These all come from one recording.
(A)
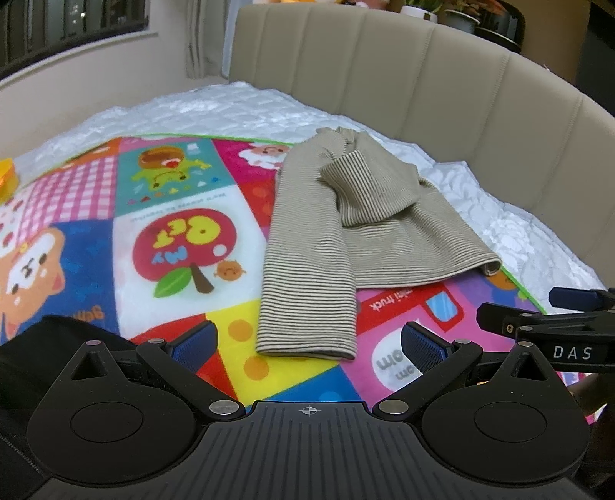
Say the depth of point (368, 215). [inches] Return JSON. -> {"estimate_in": 14.5}
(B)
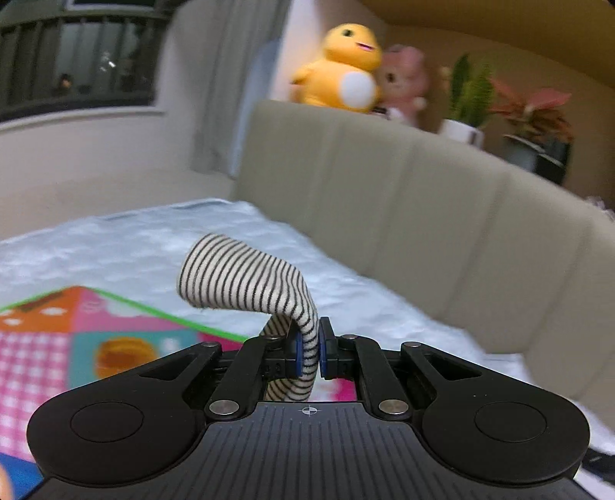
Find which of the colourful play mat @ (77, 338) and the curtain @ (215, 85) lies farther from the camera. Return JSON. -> {"estimate": "curtain"}
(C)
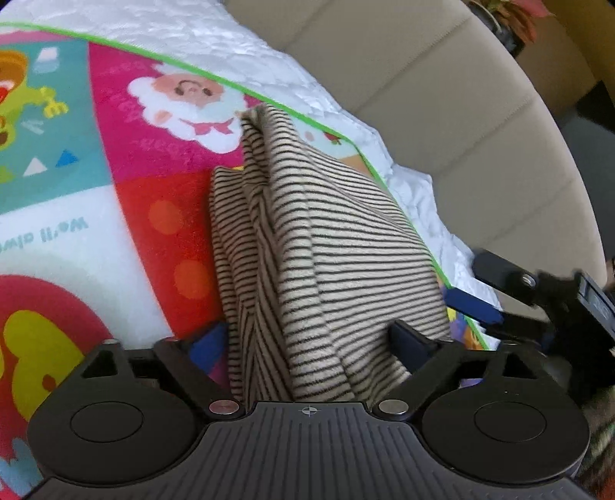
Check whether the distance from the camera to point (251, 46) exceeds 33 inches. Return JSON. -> {"estimate": false}
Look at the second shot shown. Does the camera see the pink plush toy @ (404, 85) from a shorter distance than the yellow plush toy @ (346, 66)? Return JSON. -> {"estimate": false}
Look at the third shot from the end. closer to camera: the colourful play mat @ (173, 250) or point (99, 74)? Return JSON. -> {"estimate": "colourful play mat @ (173, 250)"}
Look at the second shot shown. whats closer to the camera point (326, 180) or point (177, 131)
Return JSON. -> {"estimate": "point (326, 180)"}
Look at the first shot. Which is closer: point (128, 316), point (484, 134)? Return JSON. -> {"estimate": "point (128, 316)"}
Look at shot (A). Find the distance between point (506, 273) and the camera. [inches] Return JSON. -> {"estimate_in": 14.4}
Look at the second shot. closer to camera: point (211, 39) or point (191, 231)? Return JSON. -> {"estimate": "point (191, 231)"}
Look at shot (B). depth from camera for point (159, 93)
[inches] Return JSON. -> {"estimate_in": 48.5}
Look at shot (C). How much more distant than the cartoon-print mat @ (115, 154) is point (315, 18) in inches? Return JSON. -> {"estimate_in": 10.0}
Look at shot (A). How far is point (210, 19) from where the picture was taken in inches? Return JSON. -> {"estimate_in": 48.0}
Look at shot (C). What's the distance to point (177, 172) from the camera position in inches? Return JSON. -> {"estimate_in": 6.8}
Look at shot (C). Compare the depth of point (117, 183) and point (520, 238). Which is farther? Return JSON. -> {"estimate": "point (520, 238)"}
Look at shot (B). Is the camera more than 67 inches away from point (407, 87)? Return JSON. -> {"estimate": false}
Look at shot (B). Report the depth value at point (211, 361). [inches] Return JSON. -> {"estimate_in": 3.3}
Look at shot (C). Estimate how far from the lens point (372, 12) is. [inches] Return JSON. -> {"estimate_in": 14.5}
